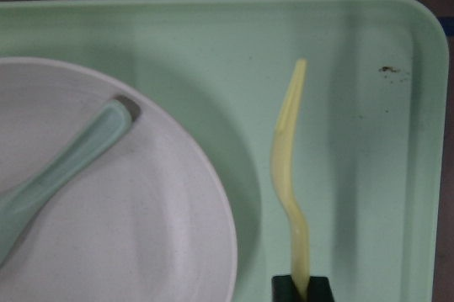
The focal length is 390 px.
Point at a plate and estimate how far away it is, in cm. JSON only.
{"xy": [120, 272], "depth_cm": 22.7}
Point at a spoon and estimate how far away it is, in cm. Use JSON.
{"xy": [23, 200], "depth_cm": 21.4}
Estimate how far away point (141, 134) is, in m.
0.21
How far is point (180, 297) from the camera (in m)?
0.23
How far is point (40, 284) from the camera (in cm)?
22.5
